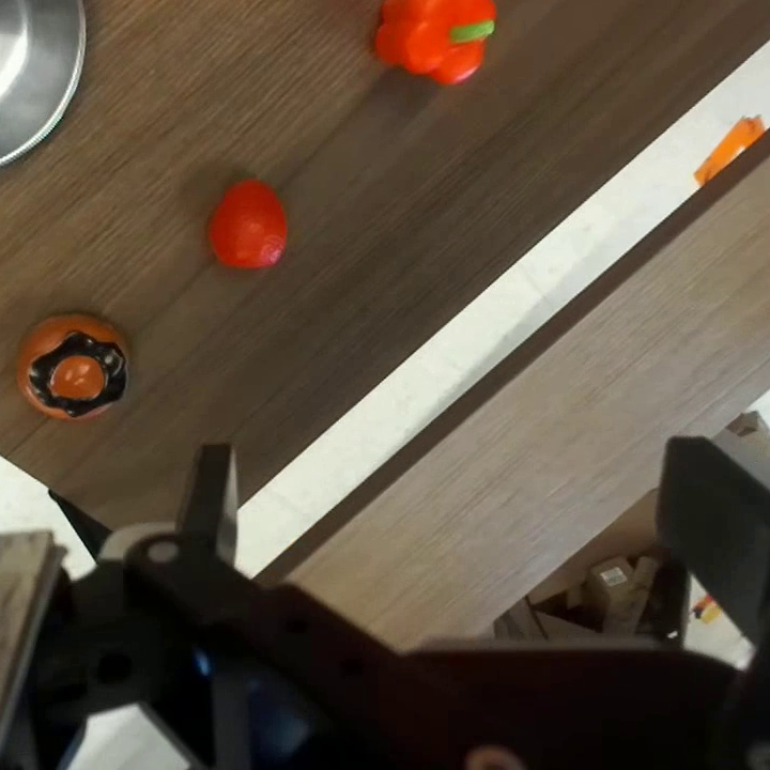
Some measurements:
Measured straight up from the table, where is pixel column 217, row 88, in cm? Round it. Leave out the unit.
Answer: 0
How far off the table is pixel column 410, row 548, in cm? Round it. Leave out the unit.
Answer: 10
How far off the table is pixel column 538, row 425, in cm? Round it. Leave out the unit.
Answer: 10
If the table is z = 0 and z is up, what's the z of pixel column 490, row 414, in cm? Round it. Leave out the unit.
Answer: 10
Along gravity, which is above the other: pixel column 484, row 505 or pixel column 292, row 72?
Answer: pixel column 484, row 505
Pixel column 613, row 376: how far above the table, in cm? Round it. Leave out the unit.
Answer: 10
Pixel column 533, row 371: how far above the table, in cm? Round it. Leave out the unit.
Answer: 10
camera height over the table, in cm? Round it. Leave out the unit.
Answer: 41
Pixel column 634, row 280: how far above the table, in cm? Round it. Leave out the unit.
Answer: 11
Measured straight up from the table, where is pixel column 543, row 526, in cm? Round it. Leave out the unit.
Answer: 10
